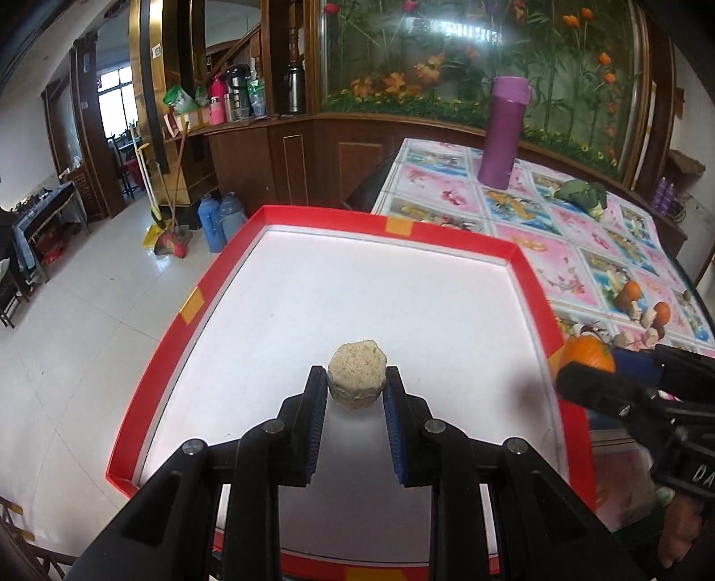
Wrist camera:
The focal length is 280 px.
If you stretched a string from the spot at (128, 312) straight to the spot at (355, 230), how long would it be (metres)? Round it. approximately 1.65m
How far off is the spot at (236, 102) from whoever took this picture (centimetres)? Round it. approximately 121cm
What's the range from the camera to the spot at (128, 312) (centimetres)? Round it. approximately 122cm
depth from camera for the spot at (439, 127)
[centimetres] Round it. approximately 107cm
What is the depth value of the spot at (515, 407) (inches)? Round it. approximately 6in
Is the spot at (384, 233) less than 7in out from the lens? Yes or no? no
